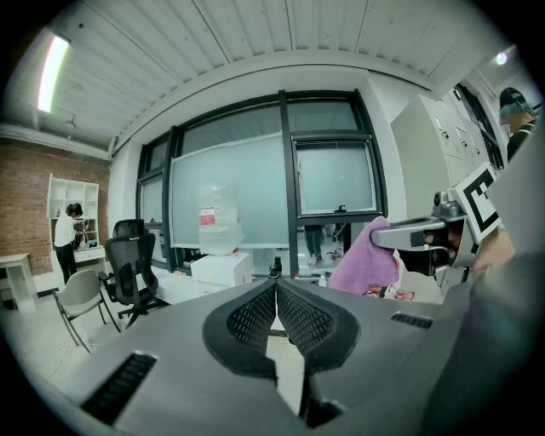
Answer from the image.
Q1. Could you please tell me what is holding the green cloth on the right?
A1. The cloth is purple; a grey gripper is holding it.

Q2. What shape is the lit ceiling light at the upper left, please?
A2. It is a long, narrow rectangle.

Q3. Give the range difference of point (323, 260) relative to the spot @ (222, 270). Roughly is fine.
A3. 0.62 m

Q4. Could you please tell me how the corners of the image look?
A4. Dark, with heavy vignetting.

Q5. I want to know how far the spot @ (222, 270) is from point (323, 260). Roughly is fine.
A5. 1.02 m

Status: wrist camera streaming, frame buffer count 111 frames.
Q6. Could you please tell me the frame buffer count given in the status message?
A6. The frame buffer count is 111 frames.

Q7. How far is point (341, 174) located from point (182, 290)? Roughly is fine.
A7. 2.05 m

